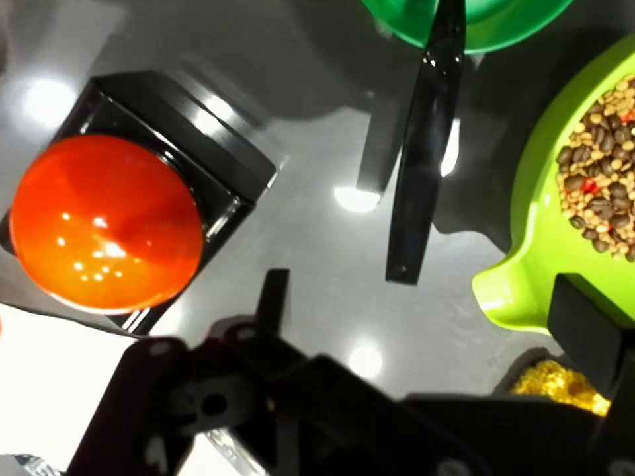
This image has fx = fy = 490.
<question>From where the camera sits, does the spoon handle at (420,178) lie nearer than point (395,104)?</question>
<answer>yes</answer>
